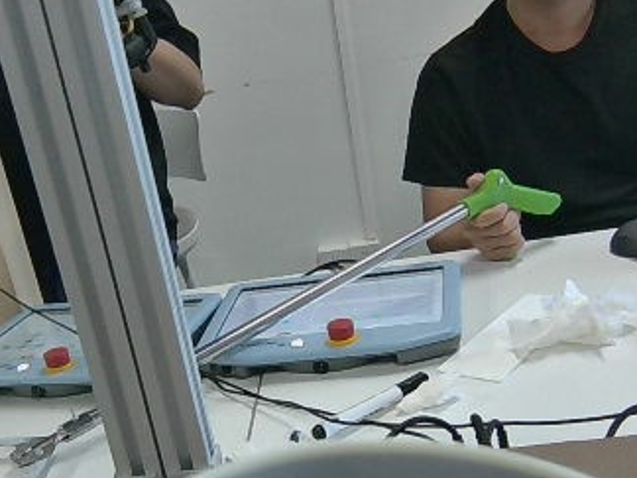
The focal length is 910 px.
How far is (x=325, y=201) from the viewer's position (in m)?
2.490

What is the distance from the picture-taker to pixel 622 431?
2.395ft

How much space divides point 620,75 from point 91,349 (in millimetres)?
1085

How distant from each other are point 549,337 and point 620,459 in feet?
1.291

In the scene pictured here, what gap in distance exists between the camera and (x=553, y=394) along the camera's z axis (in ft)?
2.780

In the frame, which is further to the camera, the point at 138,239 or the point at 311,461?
the point at 138,239

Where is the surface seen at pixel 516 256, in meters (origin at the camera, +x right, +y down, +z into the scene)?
(0.258, 0.024, 1.200)

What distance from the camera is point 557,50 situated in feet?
4.667

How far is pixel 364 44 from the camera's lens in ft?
7.806

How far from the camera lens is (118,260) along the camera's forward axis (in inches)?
20.72

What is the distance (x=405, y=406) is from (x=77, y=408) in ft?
1.212

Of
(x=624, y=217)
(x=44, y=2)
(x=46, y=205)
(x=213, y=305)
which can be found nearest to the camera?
(x=44, y=2)

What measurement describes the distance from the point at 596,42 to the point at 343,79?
1056 millimetres

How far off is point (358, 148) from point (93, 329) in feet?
6.395

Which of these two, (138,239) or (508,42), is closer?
(138,239)

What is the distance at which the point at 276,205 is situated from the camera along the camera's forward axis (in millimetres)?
2493

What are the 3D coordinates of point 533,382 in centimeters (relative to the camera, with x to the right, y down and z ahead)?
(20.8, 13.9, 87.8)

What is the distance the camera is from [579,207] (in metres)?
1.424

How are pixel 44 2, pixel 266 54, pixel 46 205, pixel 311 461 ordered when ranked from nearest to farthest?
pixel 311 461
pixel 44 2
pixel 46 205
pixel 266 54

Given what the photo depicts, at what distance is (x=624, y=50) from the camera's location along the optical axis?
1404 millimetres

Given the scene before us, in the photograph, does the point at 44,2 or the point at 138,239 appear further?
the point at 138,239

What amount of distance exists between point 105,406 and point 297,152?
1929 mm

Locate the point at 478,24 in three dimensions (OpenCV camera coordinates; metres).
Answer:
(0.254, -0.339, 1.493)
